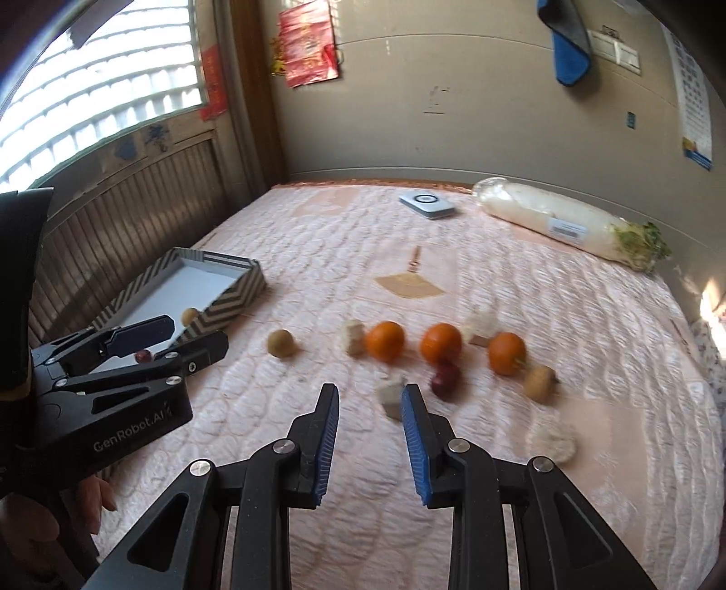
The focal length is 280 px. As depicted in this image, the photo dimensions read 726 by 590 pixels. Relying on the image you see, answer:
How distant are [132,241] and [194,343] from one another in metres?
0.51

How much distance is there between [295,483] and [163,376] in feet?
0.28

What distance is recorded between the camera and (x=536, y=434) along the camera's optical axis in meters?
0.16

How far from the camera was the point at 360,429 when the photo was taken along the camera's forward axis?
185mm

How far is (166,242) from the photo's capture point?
498mm

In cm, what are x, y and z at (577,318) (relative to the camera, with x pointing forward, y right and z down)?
(22.9, 22.1, -0.5)

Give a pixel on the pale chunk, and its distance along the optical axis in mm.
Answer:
(391,399), 176 mm

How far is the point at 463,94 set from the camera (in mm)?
486

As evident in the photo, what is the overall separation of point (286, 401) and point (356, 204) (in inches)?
14.99

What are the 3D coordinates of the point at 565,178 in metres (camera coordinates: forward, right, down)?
(0.528, 0.534, -0.384)

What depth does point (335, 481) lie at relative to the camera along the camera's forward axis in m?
0.16

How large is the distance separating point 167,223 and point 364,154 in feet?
1.80

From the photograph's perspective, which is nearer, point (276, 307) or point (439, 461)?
point (439, 461)

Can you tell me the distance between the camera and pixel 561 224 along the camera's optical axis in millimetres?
304

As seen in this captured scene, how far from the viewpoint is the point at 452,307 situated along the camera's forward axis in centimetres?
26.3

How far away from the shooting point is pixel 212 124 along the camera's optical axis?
0.50 m

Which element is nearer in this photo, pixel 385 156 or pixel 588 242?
pixel 588 242

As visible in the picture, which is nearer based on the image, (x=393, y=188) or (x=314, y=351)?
(x=314, y=351)
